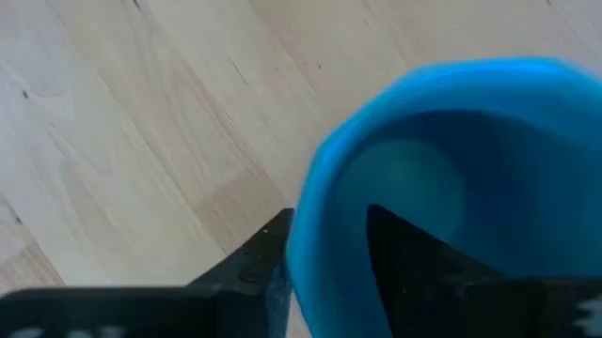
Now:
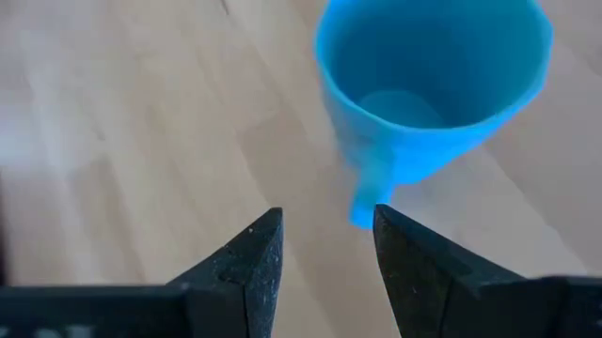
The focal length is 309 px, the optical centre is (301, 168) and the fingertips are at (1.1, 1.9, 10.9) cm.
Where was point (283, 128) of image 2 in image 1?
[249, 191]
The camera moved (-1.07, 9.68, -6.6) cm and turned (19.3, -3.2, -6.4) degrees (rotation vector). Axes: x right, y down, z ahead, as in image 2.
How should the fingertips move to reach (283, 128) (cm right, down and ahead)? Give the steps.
Same point in image 1: (249, 191)
Lens distortion: small
Without the rotation = (249, 191) rotated by (-19.3, 3.2, 6.4) degrees = (255, 296)
Parallax in y = 296 - 128 = 168 px
Pixels from centre = 296 - 168 = 128 px
Depth = (focal length × move down - pixels from centre × move ahead) / parallax = (309 × 9.68 - 128 × (-6.6)) / 168 = (2991.12 - (-844.8)) / 168 = 3835.92 / 168 = 22.8 cm
Right of the camera = (x - centre x) × depth / focal length = (283 - 301) × 22.8 / 309 = -1.3 cm
Down from the camera = (y - centre y) × depth / focal length = (128 - 168) × 22.8 / 309 = -3.0 cm
Offset = (right, down, depth) - fingertips = (-1.3, -3.0, 22.8) - (1.1, 1.9, 10.9) = (-2.4, -4.9, 11.9) cm
Would the fingertips close on that exact spot? no
